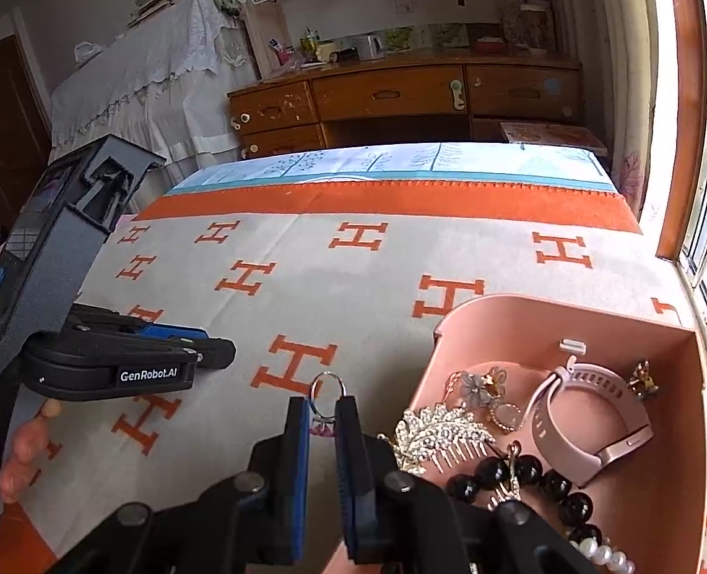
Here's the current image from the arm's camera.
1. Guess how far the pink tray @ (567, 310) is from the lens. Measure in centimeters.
15.9 cm
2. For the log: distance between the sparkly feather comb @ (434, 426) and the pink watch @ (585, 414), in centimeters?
9.2 cm
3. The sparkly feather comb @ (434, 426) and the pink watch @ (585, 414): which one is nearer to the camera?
the sparkly feather comb
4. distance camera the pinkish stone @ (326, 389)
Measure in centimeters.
20.9 cm
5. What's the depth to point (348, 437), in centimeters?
9.4 cm
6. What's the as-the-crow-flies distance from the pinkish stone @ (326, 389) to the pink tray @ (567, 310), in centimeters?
13.6 cm
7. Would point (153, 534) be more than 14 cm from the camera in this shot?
no
